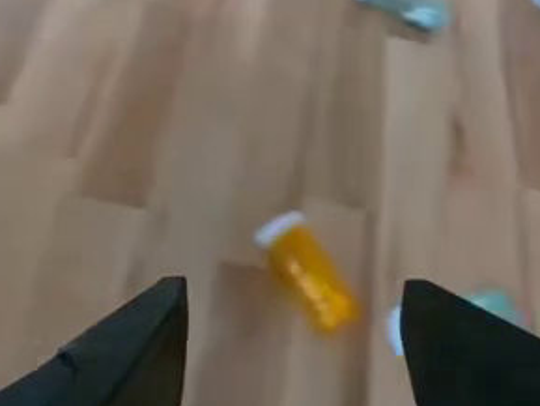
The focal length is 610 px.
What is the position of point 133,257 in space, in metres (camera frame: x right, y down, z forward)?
(-0.072, 0.029, 0.319)

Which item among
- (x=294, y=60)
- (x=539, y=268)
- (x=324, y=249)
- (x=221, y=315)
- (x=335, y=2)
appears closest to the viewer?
(x=221, y=315)

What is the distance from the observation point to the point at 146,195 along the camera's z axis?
1.103 feet

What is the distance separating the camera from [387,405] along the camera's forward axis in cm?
31.1

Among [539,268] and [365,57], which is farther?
[365,57]

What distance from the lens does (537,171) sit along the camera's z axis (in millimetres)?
403

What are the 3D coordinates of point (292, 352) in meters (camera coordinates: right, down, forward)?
(0.011, 0.077, 0.314)

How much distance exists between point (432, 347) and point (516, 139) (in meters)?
0.35

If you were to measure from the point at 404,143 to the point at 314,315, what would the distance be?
0.447ft

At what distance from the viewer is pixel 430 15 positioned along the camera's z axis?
43.6 centimetres

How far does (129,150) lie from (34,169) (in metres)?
0.05

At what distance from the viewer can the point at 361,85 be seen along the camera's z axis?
407mm

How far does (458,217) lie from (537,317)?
0.235 ft

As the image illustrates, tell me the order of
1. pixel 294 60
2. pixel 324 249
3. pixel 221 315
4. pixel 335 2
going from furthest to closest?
1. pixel 335 2
2. pixel 294 60
3. pixel 324 249
4. pixel 221 315

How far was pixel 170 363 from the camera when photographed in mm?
88

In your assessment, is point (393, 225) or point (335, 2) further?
point (335, 2)

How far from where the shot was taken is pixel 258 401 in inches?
11.79

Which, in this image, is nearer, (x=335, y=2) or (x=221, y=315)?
(x=221, y=315)

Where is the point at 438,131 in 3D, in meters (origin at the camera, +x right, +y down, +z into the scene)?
(0.110, -0.047, 0.401)

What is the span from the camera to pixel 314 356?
315 mm

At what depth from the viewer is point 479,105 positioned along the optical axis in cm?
42.1

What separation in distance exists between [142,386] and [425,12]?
1.362 ft

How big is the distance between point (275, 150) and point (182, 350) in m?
0.28
